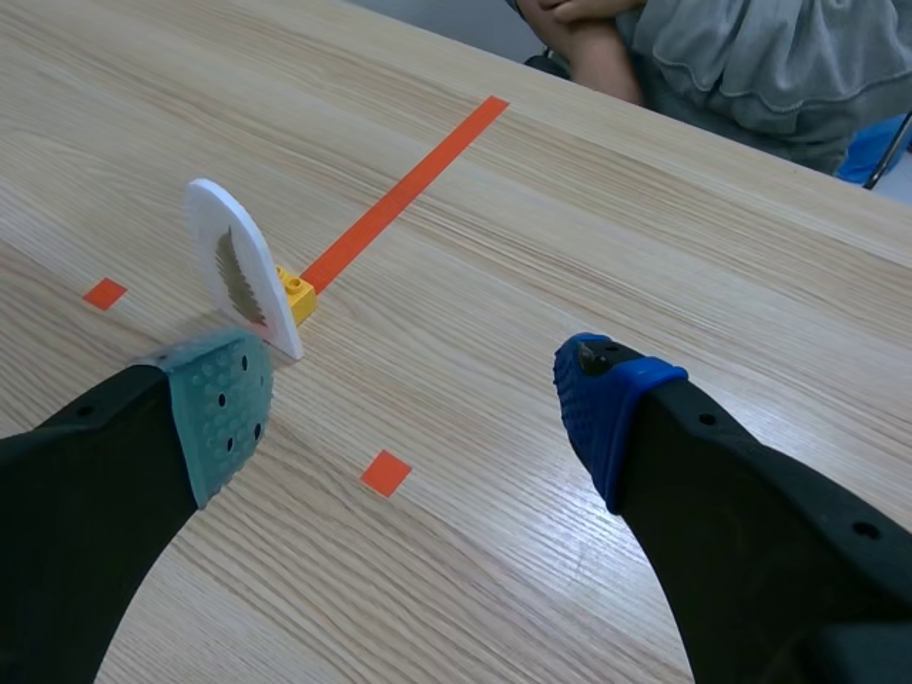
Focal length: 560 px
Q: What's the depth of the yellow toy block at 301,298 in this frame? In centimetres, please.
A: 33.6cm
